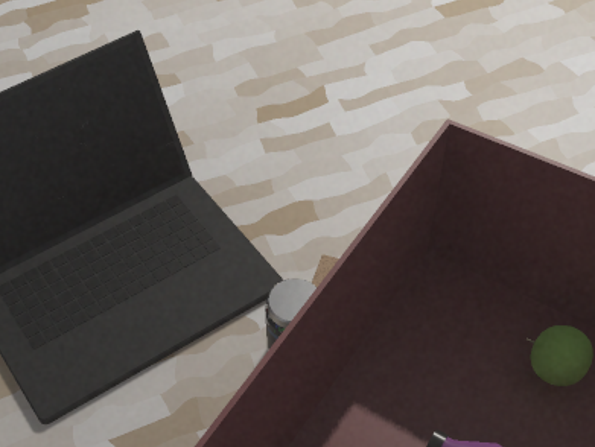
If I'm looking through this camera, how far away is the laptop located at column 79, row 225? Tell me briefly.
Roughly 115.8cm.
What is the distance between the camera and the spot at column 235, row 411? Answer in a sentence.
The camera is 77.5cm from the spot at column 235, row 411.
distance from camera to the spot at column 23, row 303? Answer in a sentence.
The camera is 108.9cm from the spot at column 23, row 303.
